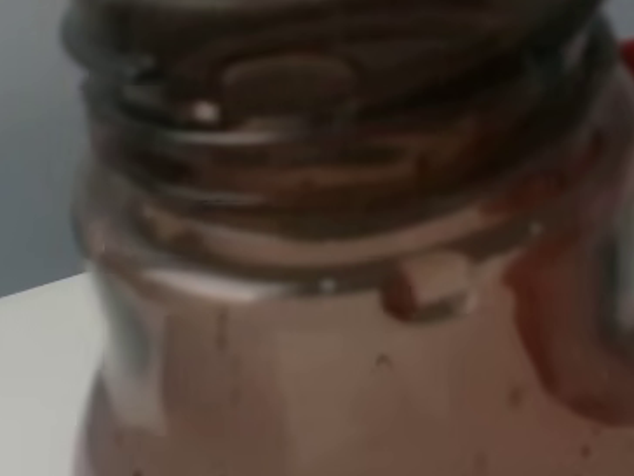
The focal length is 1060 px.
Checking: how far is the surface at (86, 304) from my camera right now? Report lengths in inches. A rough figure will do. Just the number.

15

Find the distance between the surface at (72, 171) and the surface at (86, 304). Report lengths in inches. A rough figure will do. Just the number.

6

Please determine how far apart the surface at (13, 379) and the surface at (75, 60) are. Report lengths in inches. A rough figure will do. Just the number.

7

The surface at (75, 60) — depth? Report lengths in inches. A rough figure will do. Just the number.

19

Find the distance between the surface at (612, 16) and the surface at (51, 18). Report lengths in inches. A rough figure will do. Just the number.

12

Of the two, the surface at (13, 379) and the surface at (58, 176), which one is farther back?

surface at (58, 176)

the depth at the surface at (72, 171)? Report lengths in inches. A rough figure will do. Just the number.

21

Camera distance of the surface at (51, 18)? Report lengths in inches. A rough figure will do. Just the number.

19

